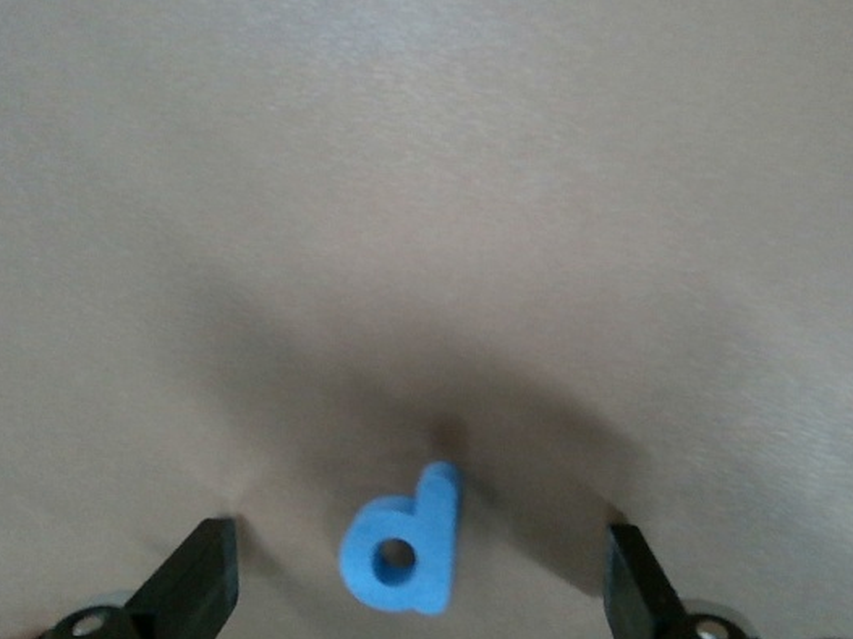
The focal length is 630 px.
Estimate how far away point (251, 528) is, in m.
0.148
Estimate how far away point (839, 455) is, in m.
0.141
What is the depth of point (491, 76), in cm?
13.0
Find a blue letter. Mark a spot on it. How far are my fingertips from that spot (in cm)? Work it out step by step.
Where the fingertips would meet: at (422, 553), depth ~ 16.4 cm
Blue letter: at (421, 520), depth ~ 13.4 cm
Forward = object depth - fingertip depth = 13.4 - 16.4 = -3.0 cm
Right of the fingertips ~ 0.2 cm
Down from the fingertips ~ -1.9 cm
Distance = sqrt(forward**2 + right**2 + down**2) = sqrt((-3.0)**2 + 0.2**2 + (-1.9)**2) = 3.6 cm
